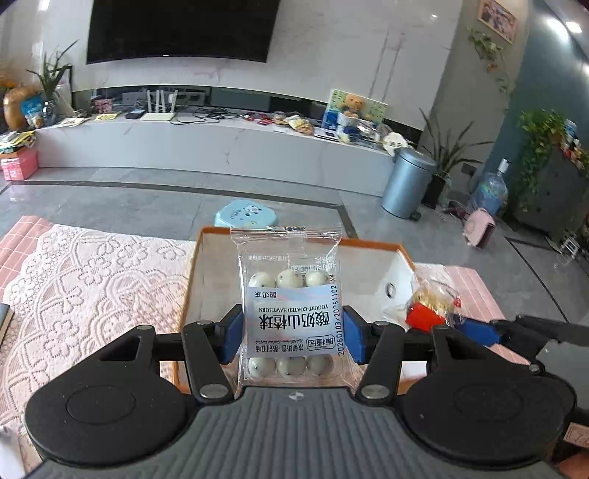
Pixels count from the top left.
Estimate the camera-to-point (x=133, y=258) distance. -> Roughly 0.40 metres
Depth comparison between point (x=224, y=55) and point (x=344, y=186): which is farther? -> Point (x=344, y=186)
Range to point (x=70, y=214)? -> Roughly 1.02 metres
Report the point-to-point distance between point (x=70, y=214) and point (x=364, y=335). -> Roughly 1.49 metres
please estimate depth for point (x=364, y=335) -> Roughly 0.11 metres
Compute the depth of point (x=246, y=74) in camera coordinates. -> Roughly 1.39 metres
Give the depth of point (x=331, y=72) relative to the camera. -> Roughly 1.42 metres
